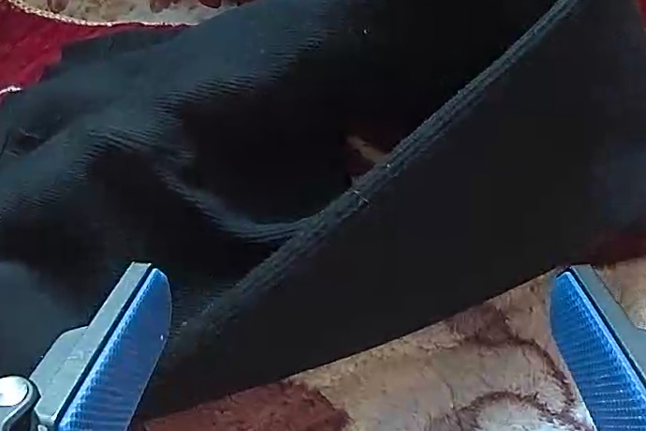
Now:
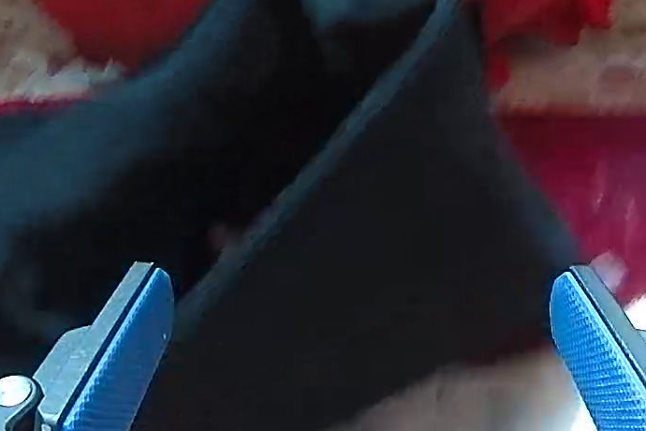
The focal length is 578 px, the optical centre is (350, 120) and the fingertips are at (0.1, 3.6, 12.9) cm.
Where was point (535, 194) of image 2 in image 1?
out of view
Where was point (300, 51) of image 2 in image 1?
out of view
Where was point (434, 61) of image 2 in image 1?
out of view
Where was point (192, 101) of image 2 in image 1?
[354, 16]
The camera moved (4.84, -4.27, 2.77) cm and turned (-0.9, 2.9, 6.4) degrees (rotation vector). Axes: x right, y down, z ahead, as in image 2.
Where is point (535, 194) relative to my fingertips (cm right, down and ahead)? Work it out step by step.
Match in image 1: out of view, so can't triangulate
Estimated depth ≈ 16.6 cm
Right of the camera ≈ 5.5 cm
Down from the camera ≈ 2.2 cm
Offset = (right, down, depth) - fingertips = (5.5, 2.2, 16.6) - (0.1, 3.6, 12.9) = (5.4, -1.4, 3.7) cm
If I closed now, would that point be between the fingertips? no
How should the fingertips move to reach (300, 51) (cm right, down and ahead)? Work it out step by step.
Match in image 1: out of view, so can't triangulate
Estimated depth ≈ 20.3 cm
Right of the camera = (x - centre x) · depth / focal length = (300 - 350) · 20.3 / 578 = -1.8 cm
Down from the camera = (y - centre y) · depth / focal length = (51 - 120) · 20.3 / 578 = -2.4 cm
Offset = (right, down, depth) - fingertips = (-1.8, -2.4, 20.3) - (0.1, 3.6, 12.9) = (-1.9, -6.0, 7.4) cm
If I closed now, would that point be between the fingertips? no
